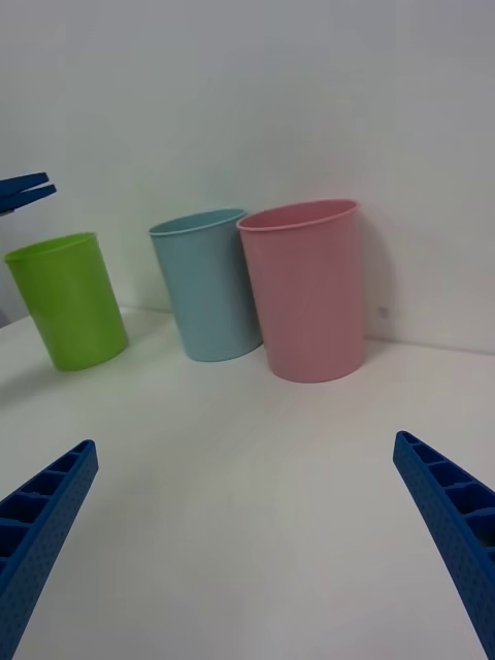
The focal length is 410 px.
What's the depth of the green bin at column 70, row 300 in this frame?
675 millimeters
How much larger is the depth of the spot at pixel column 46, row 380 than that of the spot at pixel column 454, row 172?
279 millimeters
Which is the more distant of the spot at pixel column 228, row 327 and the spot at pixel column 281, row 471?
the spot at pixel column 228, row 327
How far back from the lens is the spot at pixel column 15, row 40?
766 millimeters
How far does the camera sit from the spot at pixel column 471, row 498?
119 millimeters
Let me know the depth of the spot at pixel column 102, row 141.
763 millimeters
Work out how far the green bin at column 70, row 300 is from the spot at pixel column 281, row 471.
459 millimeters
